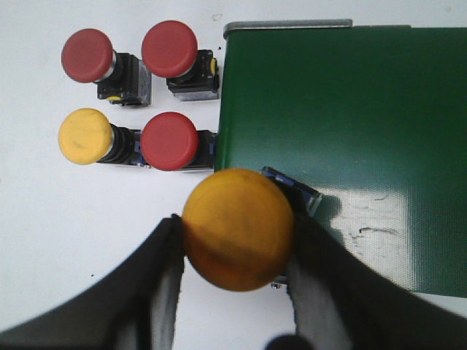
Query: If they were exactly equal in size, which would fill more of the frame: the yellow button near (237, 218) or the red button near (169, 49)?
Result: The yellow button
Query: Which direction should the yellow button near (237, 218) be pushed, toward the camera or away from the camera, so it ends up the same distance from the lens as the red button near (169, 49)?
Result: Away from the camera
